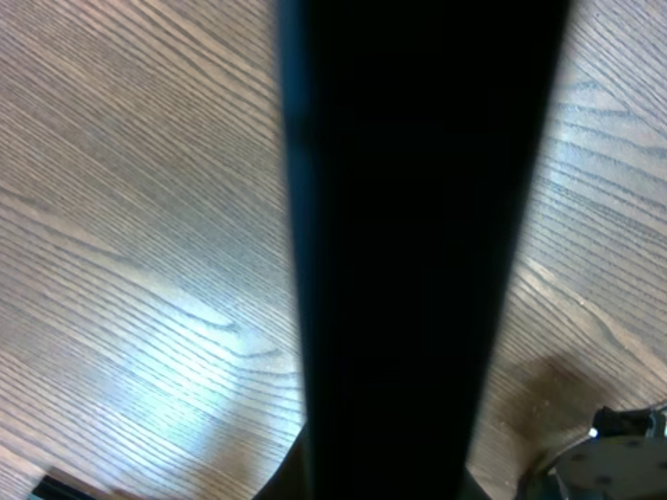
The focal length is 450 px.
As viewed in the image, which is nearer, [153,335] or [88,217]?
[88,217]

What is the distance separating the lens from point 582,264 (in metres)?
0.324

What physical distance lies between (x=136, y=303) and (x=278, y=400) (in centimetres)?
13.1

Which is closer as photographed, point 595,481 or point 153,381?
point 595,481

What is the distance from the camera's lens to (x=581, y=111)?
298mm

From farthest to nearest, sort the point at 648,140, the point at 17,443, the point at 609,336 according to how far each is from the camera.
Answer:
the point at 17,443 → the point at 609,336 → the point at 648,140

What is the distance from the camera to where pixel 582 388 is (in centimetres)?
34.9

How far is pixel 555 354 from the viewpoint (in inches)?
13.48

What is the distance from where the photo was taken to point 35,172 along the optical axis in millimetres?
321

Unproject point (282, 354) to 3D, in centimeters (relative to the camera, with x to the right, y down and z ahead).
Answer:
(-3.9, 8.1, 35.0)

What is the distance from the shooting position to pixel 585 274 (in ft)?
1.068

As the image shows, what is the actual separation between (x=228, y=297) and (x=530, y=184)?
0.768 feet

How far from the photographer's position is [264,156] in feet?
1.026

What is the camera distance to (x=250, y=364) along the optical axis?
352mm

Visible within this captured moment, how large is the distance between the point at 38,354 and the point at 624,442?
1.305ft

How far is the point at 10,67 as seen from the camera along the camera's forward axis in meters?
0.304

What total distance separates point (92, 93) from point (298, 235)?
0.542 ft

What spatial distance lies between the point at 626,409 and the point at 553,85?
26.2 centimetres

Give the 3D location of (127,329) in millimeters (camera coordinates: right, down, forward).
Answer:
(-156, 61, 349)

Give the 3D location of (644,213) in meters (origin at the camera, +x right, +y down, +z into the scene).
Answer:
(0.224, -0.027, 0.313)

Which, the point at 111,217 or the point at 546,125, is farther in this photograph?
the point at 111,217

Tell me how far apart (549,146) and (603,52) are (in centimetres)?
6.8

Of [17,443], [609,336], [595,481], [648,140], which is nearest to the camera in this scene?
[595,481]
